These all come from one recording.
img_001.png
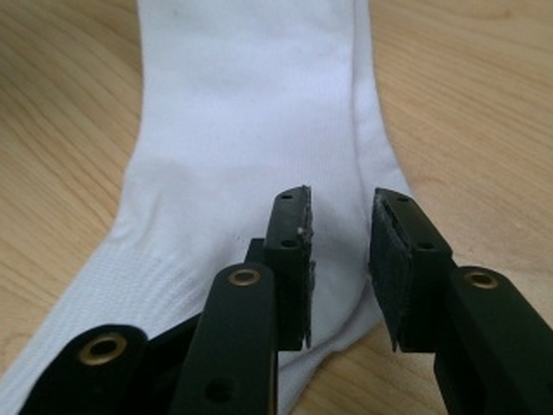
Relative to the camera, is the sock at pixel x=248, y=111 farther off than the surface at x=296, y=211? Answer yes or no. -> Yes
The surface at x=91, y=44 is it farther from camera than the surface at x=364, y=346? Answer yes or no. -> Yes
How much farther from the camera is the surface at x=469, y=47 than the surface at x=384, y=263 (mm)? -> About 74 millimetres
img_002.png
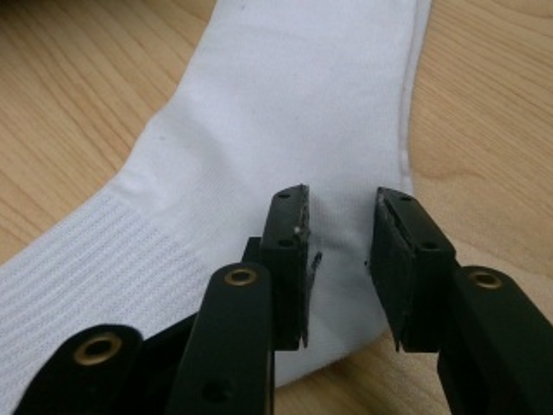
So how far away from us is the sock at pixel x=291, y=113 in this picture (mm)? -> About 133 millimetres
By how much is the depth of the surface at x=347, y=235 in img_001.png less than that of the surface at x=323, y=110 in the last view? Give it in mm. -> 34 millimetres
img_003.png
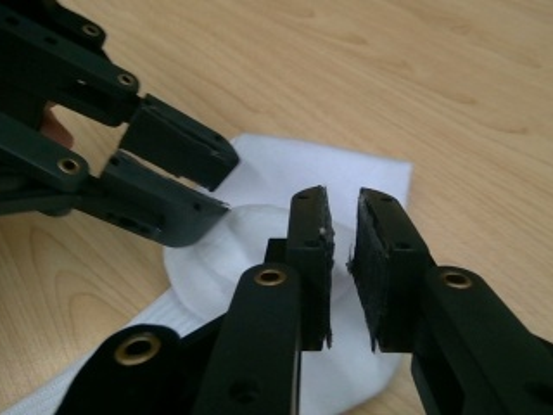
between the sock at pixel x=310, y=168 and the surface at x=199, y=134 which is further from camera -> The sock at pixel x=310, y=168
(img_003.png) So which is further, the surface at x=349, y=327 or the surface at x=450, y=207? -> The surface at x=450, y=207
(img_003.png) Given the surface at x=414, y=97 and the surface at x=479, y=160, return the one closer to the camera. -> The surface at x=479, y=160
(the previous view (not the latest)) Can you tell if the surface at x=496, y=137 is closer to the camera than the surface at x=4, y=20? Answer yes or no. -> Yes
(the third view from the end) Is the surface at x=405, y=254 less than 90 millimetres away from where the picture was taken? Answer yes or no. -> Yes
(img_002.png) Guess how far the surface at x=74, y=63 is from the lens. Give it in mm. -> About 158 millimetres
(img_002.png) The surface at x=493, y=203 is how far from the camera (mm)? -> About 114 millimetres
